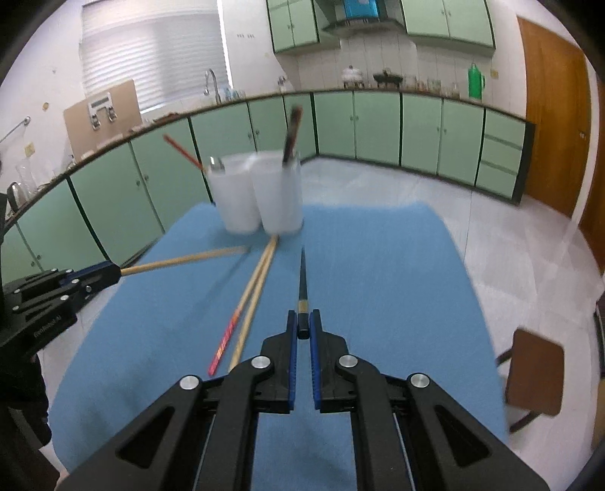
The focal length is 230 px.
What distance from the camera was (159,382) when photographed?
7.82 inches

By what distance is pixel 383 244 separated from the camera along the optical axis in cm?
34.2

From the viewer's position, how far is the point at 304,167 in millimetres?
2207

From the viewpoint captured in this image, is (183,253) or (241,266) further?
(183,253)

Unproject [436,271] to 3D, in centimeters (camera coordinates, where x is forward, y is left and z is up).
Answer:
(28.4, -18.5, -2.1)

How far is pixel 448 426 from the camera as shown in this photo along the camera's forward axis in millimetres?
45

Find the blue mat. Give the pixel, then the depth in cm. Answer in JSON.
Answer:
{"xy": [397, 283], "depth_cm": 27.8}

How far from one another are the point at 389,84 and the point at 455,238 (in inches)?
65.19

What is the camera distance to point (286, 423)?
16.6 centimetres

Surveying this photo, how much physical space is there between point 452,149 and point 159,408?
2.15 m

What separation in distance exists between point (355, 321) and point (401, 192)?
5.247 ft

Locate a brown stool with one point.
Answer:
[537,382]

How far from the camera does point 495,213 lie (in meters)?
1.28

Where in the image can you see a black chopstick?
(303,280)

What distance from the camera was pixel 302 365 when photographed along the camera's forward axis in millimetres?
212

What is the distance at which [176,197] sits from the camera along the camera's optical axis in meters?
1.36

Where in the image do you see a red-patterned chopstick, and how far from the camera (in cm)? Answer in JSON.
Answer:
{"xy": [225, 341], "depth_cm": 23.7}

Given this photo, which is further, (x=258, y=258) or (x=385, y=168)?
(x=385, y=168)

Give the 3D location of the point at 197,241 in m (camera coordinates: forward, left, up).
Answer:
(0.408, 0.199, 0.030)

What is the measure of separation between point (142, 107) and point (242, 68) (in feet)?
3.72

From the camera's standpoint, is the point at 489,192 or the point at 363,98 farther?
the point at 363,98
